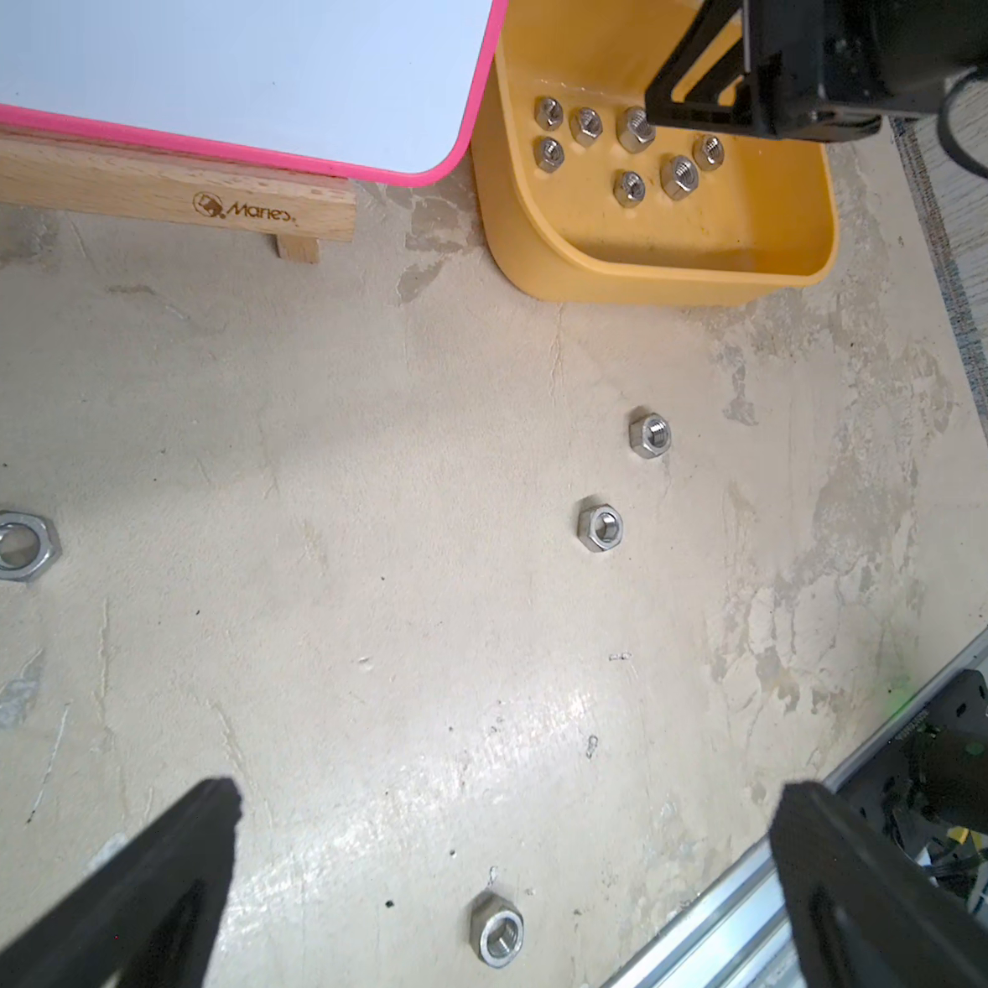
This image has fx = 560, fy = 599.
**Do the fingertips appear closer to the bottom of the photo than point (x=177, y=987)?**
No.

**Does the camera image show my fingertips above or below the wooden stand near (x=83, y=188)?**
In the camera image, the fingertips are below the wooden stand near (x=83, y=188).

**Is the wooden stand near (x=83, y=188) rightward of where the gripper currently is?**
No.

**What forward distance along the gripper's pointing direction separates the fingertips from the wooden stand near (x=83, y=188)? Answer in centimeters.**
16 cm in the pointing direction.

